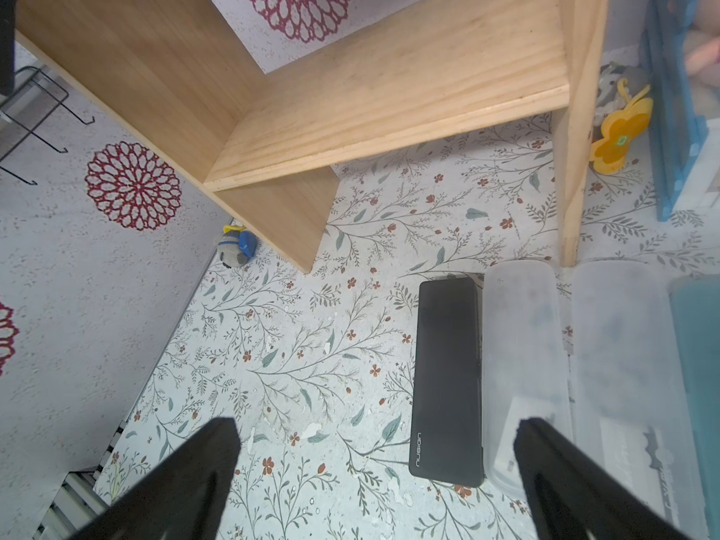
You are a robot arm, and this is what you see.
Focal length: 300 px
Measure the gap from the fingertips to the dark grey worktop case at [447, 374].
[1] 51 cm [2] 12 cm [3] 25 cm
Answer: 3
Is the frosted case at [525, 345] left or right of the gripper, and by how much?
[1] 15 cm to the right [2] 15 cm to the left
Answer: 1
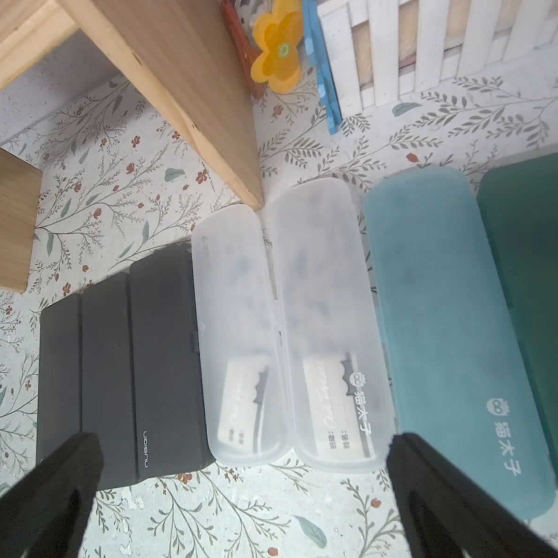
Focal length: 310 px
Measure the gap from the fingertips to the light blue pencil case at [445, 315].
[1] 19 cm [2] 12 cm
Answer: 1
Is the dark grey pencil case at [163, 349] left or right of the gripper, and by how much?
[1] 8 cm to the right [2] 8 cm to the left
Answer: 2
